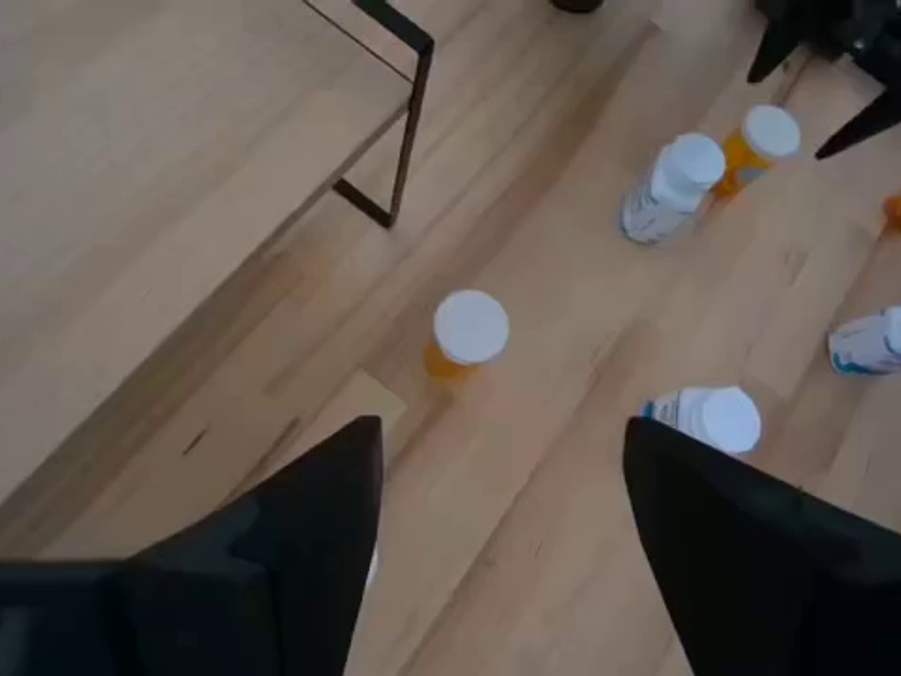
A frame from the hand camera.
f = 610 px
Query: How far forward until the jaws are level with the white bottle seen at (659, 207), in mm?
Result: 342 mm
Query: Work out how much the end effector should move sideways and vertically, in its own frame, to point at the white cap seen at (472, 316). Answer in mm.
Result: left: 2 mm, down: 53 mm
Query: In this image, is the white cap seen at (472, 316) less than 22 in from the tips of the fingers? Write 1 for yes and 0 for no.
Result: 1
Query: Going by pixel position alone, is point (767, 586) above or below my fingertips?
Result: below
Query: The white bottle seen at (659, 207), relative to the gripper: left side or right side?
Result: right
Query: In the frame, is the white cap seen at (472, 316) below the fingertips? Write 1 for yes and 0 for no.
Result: 0
